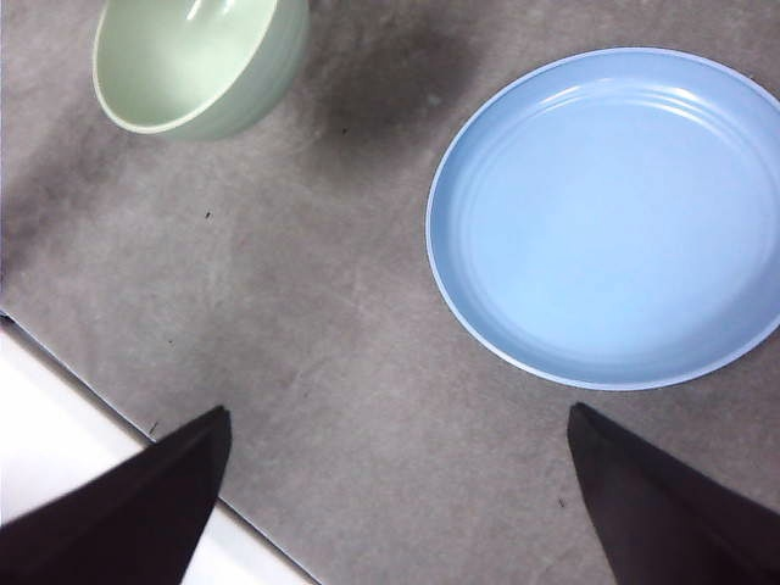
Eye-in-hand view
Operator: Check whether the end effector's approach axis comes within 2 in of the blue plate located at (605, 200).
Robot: no
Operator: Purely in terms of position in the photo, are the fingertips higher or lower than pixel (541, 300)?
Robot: lower
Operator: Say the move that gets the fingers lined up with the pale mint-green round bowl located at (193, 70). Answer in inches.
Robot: left 4.9 in, then up 3.0 in
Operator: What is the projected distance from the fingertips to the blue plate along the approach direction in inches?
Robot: 8.3 in
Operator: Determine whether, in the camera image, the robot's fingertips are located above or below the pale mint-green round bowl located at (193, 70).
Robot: below
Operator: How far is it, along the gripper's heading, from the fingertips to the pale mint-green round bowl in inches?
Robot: 10.1 in
